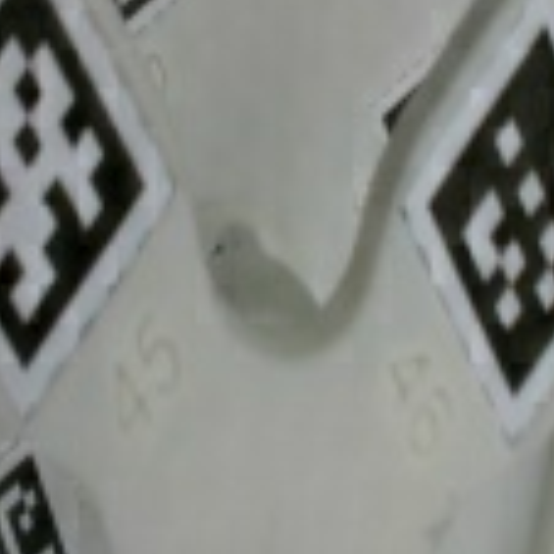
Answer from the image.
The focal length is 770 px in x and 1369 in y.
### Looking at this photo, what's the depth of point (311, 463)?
0.099 meters.

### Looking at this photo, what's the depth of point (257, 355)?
0.097 meters.

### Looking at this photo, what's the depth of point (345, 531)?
0.100 meters.

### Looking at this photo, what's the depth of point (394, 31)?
0.204 meters.

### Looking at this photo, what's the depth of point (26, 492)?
0.203 meters.

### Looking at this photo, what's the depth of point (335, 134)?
0.205 meters.

